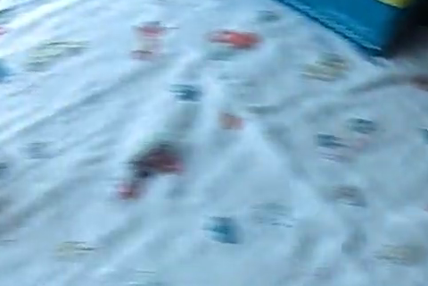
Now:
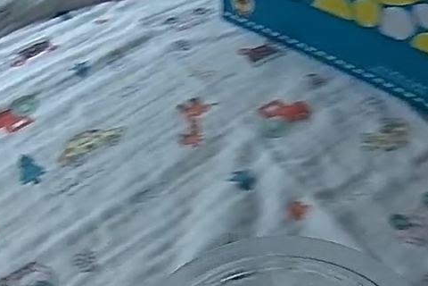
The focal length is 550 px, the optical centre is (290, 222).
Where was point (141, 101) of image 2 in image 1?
[105, 21]
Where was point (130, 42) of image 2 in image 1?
out of view
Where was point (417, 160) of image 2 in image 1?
[351, 91]
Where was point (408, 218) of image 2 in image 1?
[334, 139]
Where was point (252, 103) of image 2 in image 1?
[206, 29]
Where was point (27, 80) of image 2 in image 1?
out of view
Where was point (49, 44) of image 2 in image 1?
out of view
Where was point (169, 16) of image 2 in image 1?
out of view
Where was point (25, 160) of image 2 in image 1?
out of view
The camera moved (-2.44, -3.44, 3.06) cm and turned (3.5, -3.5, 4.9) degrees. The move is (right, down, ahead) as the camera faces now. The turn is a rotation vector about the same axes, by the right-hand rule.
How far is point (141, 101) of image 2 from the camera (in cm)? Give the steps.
In image 1: (105, 21)
Lens distortion: too large to triangulate
Depth ~ 38.7 cm
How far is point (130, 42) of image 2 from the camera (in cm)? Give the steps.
In image 1: out of view, so can't triangulate
Depth ~ 43.7 cm
